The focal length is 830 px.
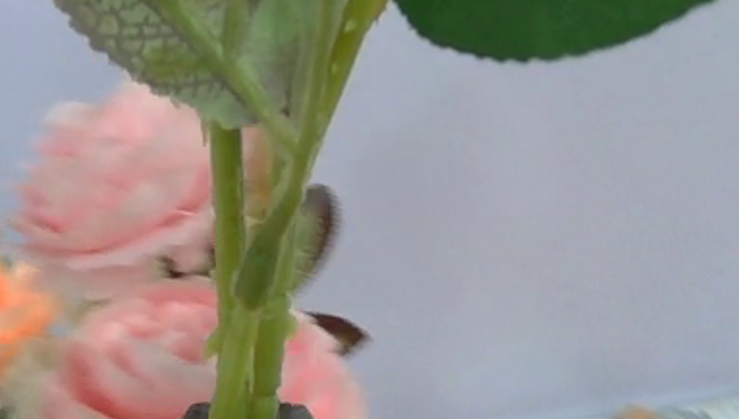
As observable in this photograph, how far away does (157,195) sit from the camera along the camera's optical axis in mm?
194

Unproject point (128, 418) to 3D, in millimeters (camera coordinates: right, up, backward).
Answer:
(-52, -45, -172)

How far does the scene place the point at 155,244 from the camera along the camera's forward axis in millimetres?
191

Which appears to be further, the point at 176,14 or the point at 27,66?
the point at 27,66

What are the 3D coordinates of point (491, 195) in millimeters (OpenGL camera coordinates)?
(94, 9, -683)

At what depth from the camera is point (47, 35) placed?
0.567m

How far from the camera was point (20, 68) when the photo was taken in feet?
1.875

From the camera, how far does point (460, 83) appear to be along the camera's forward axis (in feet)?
2.090

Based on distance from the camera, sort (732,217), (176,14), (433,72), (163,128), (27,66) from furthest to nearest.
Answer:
(732,217) > (433,72) > (27,66) > (163,128) > (176,14)

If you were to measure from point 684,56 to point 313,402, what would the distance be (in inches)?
21.95

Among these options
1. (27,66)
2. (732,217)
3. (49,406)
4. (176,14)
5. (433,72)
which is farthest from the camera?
(732,217)

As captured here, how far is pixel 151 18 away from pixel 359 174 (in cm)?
57.3

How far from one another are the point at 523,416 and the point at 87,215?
0.670 meters

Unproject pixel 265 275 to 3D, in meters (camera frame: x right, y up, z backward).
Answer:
(-0.013, -0.008, -0.102)

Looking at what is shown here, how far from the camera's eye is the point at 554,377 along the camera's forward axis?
78.2cm

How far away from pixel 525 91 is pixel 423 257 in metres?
0.152

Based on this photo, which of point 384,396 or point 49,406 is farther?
point 384,396

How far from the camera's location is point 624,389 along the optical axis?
80.3 centimetres

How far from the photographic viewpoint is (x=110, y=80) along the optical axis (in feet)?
1.926

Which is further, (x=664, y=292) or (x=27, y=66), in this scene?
(x=664, y=292)

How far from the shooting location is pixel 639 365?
793 mm

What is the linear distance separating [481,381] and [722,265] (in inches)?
8.97

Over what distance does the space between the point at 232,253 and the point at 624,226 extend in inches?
25.82
